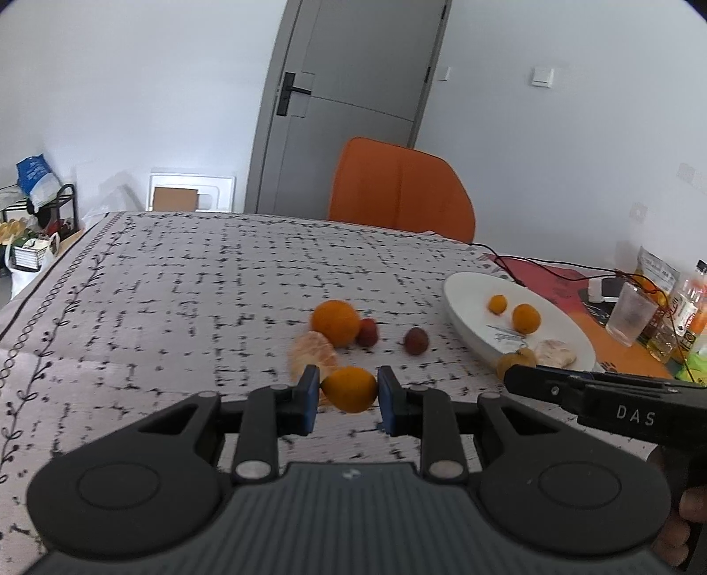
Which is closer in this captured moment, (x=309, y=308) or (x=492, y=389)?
(x=492, y=389)

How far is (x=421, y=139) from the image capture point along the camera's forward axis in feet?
5.563

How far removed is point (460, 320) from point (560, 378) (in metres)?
0.155

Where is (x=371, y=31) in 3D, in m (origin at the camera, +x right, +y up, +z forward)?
(0.108, 1.405, 1.331)

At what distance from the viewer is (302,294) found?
337mm

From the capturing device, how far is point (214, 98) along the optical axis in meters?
1.317

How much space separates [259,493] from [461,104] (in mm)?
1727

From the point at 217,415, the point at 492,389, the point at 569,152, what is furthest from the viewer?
the point at 569,152

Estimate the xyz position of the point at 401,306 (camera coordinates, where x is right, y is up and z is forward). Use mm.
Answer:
(57, -12, 371)

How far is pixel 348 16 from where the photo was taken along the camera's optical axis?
125.3cm

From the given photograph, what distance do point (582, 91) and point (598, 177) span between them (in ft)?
1.071

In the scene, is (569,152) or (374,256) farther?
(569,152)

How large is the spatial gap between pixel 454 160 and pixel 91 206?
1943 millimetres

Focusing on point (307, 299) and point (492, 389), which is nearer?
point (492, 389)

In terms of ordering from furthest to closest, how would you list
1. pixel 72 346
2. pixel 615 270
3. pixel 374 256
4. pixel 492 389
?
pixel 615 270 → pixel 374 256 → pixel 492 389 → pixel 72 346

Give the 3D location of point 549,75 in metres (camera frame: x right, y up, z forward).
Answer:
(0.729, 0.806, 0.840)

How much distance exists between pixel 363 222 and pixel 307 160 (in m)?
1.022

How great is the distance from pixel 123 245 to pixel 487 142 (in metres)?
1.382

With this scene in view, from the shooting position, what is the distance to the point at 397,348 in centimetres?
30.2

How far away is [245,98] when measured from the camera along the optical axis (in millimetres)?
1368

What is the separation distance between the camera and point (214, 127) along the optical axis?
4.596 ft

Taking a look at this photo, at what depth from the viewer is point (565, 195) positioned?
2.916 feet

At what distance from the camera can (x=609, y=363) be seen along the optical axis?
0.384 meters
